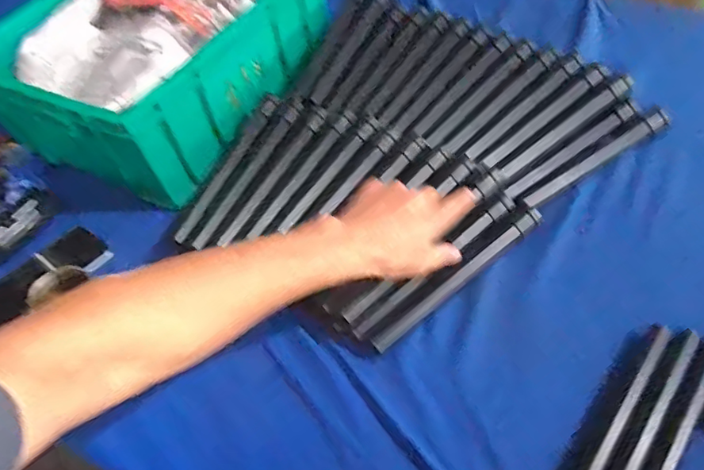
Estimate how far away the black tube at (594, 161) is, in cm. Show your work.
Edges: (522, 201), (666, 112)
Actual span ≈ 20.9 cm
Apparent span = sqrt((666 - 522)^2 + (201 - 112)^2) = 169 px
Focal length ≈ 530 px
Depth = focal length * actual span / apparent span = 530 * 20.9 / 169 = 65.5 cm
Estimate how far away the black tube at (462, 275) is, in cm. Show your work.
Edges: (370, 344), (535, 208)
Actual span ≈ 23.4 cm
Apparent span = sqrt((535 - 370)^2 + (344 - 208)^2) = 214 px
Depth = focal length * actual span / apparent span = 530 * 23.4 / 214 = 58.0 cm
